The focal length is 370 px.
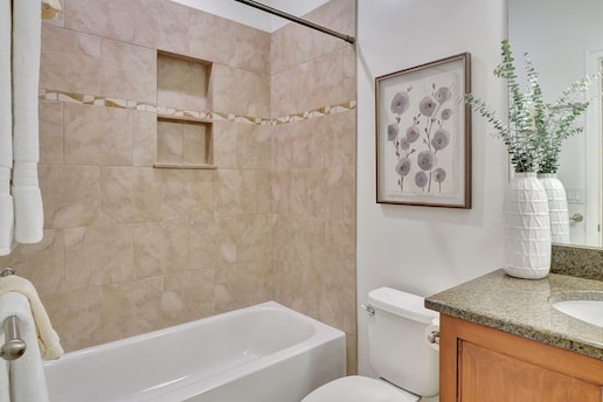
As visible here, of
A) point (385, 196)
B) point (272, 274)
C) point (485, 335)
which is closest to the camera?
point (485, 335)

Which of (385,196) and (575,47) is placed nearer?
(575,47)

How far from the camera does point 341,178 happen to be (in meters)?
2.12

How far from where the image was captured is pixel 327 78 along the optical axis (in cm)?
218

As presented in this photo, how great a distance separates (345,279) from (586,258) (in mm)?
1186

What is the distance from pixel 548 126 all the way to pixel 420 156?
55 cm

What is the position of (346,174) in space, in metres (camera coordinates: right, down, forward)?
(0.26, -0.15, 2.09)

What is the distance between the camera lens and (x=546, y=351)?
2.75 feet

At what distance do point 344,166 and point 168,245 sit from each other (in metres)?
1.13

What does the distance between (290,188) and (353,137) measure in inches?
25.3

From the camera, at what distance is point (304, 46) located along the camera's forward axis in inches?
91.4

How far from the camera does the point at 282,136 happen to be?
255 centimetres

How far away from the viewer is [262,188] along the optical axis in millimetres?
2636

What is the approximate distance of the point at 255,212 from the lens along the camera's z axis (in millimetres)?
2612

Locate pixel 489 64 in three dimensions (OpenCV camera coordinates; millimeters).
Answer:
(758, -549, 1438)

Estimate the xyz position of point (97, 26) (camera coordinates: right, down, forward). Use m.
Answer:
(-1.05, -0.90, 1.97)

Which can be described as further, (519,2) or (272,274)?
(272,274)

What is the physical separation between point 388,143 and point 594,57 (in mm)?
888

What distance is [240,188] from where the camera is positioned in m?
2.53

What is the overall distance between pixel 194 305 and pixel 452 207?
1.66 metres

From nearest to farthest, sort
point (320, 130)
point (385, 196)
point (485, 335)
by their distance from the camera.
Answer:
1. point (485, 335)
2. point (385, 196)
3. point (320, 130)

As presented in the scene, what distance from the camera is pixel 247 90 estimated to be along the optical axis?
252 centimetres

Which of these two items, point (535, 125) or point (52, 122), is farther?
point (52, 122)
